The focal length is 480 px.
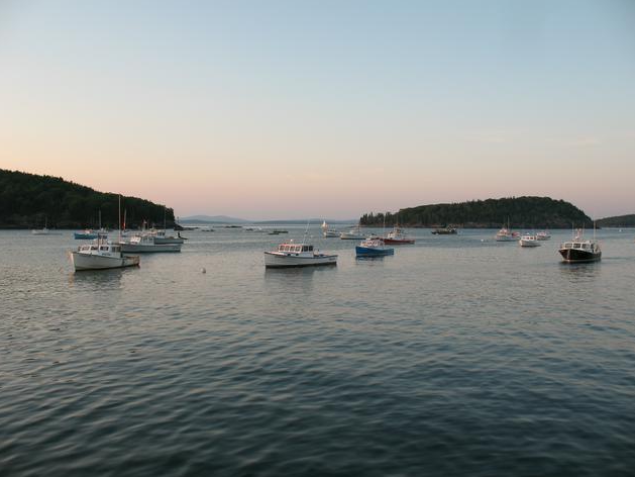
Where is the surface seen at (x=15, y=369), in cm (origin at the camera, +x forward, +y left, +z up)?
(2090, 1317, -571)

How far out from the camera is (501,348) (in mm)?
25126

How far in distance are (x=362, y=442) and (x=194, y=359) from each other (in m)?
11.5

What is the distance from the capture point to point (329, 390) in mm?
18250

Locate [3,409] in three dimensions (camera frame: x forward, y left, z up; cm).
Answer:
(1610, 1055, -576)

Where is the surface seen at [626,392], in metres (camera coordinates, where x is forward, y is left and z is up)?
(18.17, -11.77, -5.87)

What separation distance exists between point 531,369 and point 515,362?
118 centimetres

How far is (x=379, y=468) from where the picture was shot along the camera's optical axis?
12.1 m

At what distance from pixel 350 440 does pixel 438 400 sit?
4.76m

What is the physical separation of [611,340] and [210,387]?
22.5m

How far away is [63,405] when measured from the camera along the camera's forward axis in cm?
1655

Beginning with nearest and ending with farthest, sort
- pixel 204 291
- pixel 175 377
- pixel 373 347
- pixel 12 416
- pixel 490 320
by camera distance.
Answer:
pixel 12 416 < pixel 175 377 < pixel 373 347 < pixel 490 320 < pixel 204 291

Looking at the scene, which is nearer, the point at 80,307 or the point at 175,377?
the point at 175,377

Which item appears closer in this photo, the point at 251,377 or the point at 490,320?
the point at 251,377

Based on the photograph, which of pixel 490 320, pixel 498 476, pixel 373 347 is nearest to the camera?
pixel 498 476

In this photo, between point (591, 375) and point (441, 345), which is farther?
point (441, 345)

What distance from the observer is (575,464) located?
40.9ft

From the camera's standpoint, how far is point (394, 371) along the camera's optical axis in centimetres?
2083

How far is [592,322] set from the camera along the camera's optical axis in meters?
32.3

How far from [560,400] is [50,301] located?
39.0 metres

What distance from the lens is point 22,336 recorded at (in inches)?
1080

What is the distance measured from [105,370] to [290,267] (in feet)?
163

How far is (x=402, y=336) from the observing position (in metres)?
27.9
